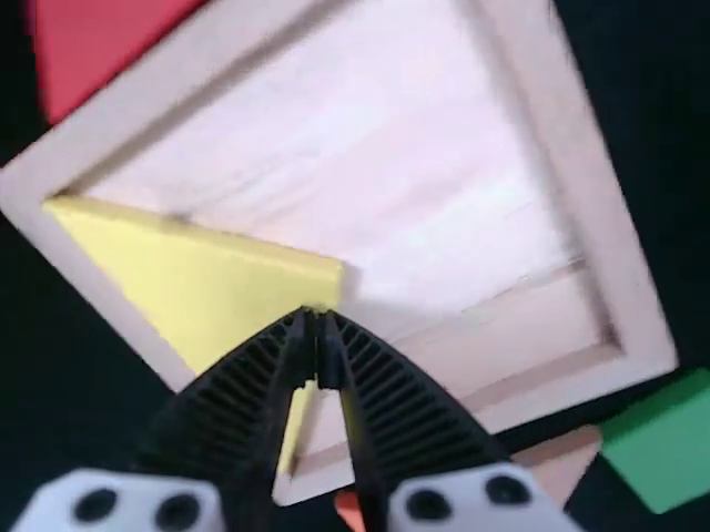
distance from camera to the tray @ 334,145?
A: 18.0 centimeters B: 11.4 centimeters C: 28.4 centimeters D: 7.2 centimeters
B
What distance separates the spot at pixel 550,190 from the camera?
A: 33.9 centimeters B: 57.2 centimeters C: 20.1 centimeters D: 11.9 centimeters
D
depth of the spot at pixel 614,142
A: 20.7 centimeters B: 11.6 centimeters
B
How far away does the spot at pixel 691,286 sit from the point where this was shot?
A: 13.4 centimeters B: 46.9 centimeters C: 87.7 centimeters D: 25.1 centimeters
A
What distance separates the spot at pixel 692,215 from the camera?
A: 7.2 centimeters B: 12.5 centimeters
B
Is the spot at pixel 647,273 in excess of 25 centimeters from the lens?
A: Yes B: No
B
